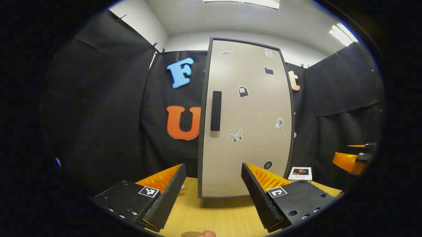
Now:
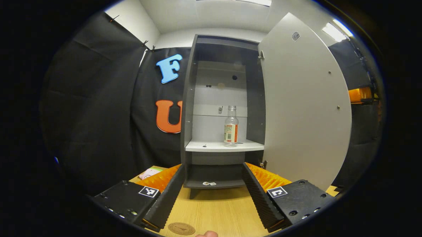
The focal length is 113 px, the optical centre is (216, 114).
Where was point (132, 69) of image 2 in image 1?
[141, 72]
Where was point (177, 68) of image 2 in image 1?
[188, 73]
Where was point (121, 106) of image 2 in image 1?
[130, 110]
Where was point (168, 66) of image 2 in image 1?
[179, 70]
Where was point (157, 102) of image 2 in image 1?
[168, 108]
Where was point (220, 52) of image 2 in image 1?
hidden
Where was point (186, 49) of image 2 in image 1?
[198, 53]
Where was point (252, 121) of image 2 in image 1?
hidden
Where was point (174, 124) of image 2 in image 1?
[185, 131]
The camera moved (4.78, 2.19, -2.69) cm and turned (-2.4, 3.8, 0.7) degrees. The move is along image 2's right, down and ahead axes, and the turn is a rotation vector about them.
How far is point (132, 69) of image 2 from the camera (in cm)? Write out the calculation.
Match in image 1: (141, 72)
Lens distortion: too large to triangulate
Estimated depth ≈ 70.1 cm
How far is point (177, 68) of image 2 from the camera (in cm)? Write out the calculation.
Match in image 1: (188, 73)
Lens distortion: too large to triangulate
Estimated depth ≈ 88.9 cm
